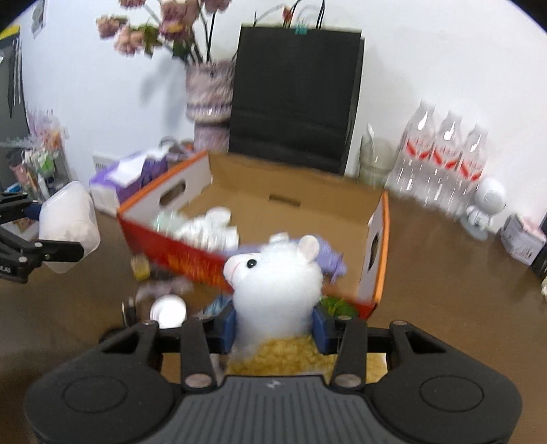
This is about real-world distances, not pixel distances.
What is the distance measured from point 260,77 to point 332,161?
0.228m

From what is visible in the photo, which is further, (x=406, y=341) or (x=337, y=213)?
(x=337, y=213)

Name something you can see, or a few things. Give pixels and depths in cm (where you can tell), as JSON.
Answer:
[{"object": "black paper bag", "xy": [294, 92], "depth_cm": 42.3}, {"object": "box", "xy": [383, 246], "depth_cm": 27.3}, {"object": "clear water bottles", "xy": [444, 157]}]

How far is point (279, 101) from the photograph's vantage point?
44.5cm

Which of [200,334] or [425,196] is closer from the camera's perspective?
[200,334]

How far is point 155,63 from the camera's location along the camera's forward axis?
1.979ft

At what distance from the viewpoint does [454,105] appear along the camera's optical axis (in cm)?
37.0

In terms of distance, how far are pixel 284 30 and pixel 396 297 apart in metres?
0.505

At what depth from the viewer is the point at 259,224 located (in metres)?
0.405

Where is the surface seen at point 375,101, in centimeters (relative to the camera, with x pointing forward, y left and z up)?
(45.7, -22.0, 31.5)

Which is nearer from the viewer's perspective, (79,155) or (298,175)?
(298,175)

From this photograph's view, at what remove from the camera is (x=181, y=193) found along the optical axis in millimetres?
411

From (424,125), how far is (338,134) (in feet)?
0.619

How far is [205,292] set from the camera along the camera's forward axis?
298 millimetres

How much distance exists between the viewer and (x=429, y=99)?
1.289 ft

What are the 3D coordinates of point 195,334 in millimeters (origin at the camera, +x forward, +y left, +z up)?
(80, 27, -30)

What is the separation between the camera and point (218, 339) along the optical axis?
0.304 feet

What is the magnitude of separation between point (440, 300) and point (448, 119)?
36.4 centimetres
